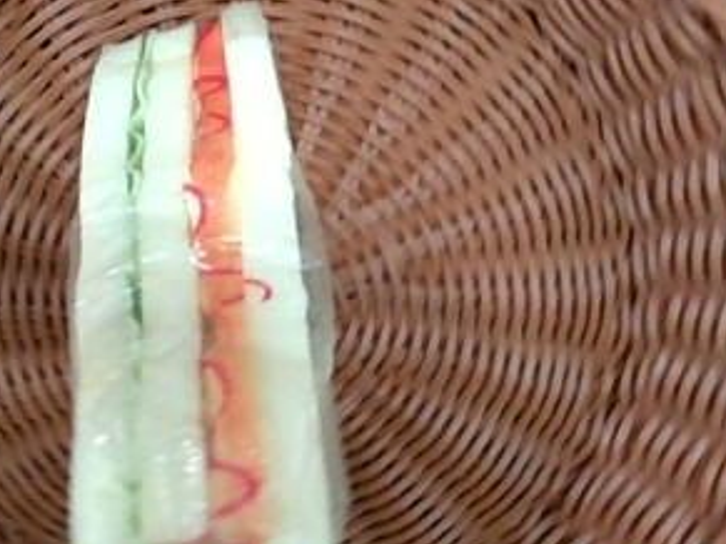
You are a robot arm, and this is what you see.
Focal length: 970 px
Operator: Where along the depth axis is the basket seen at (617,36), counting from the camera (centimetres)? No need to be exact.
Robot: 26 centimetres.
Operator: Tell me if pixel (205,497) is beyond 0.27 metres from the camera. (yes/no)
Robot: No.
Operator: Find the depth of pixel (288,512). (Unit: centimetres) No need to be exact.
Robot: 18 centimetres.
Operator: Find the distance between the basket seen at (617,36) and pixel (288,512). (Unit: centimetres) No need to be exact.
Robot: 16 centimetres.
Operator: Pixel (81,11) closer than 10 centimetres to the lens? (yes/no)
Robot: No.
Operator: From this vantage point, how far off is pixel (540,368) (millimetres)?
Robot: 290 millimetres.
